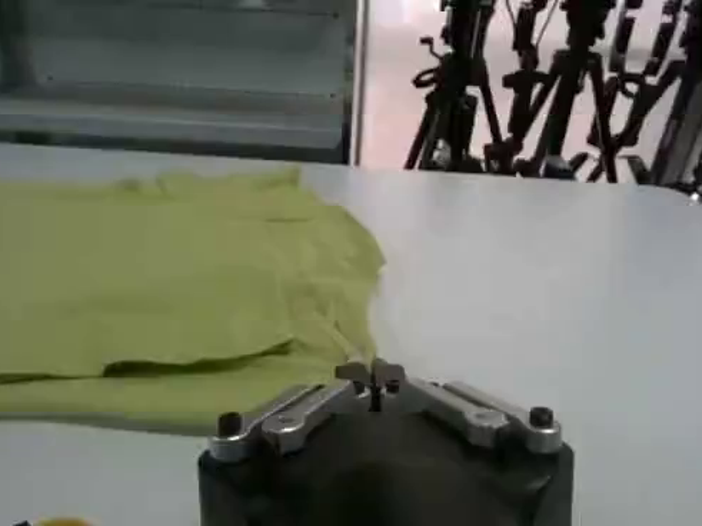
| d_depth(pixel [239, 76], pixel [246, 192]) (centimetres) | 84 |
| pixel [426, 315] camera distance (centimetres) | 30 |
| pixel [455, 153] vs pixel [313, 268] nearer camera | pixel [313, 268] |
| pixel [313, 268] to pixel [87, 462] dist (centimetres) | 18 |
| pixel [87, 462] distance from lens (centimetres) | 19 |
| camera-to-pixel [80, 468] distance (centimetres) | 19 |
